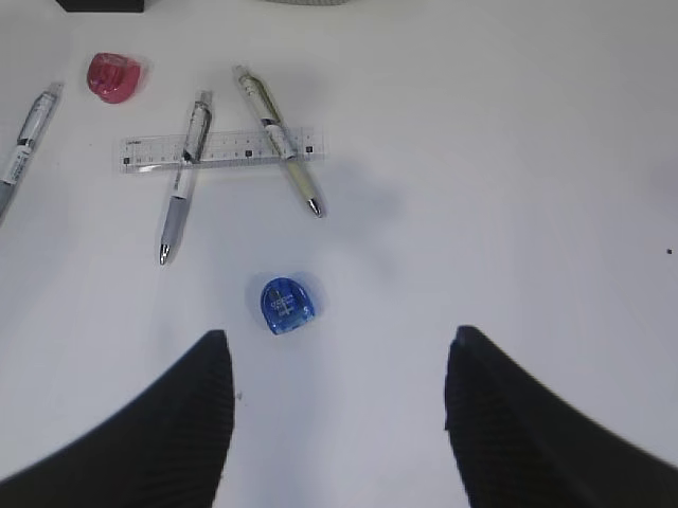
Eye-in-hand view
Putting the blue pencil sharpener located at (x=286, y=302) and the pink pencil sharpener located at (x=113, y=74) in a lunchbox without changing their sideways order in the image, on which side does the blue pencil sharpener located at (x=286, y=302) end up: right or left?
right
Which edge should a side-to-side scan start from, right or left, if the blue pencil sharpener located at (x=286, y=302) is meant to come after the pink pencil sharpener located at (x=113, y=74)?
left
